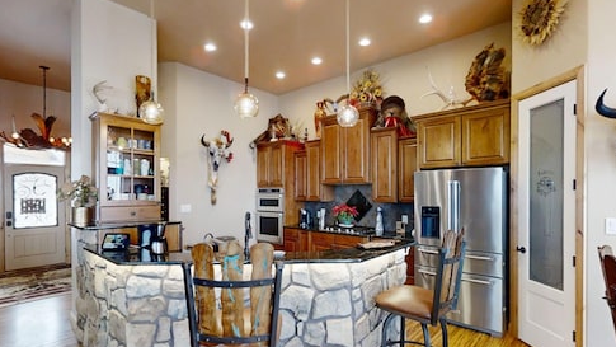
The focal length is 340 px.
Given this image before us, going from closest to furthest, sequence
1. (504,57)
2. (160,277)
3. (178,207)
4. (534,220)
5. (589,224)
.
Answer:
1. (160,277)
2. (589,224)
3. (534,220)
4. (504,57)
5. (178,207)

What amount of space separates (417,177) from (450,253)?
195 centimetres

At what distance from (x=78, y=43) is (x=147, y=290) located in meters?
2.87

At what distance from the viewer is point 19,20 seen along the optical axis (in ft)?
13.7

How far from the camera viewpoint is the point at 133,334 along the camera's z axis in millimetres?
2113

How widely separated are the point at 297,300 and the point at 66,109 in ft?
23.6

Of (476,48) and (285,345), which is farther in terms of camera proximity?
(476,48)

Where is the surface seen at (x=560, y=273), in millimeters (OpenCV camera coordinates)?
(2179, 874, 2933)

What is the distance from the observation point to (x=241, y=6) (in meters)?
3.86

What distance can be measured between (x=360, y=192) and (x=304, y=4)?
2898mm

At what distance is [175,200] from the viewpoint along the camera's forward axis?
17.1ft

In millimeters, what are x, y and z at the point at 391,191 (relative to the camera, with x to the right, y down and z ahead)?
(1155, 258, 4716)

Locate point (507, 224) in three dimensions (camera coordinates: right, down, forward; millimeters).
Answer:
(2056, 534, 3526)

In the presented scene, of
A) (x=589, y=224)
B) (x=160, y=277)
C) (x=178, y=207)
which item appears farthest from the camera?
(x=178, y=207)

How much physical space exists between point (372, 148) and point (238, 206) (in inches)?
105

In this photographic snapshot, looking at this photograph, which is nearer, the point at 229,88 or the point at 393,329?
the point at 393,329

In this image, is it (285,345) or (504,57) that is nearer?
(285,345)

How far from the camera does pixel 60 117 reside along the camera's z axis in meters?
6.92

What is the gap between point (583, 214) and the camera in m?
2.70

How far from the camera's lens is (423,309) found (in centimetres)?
213

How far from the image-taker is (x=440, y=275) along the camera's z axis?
6.74ft

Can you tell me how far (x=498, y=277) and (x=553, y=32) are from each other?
2.34m

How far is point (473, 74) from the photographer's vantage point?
4074mm
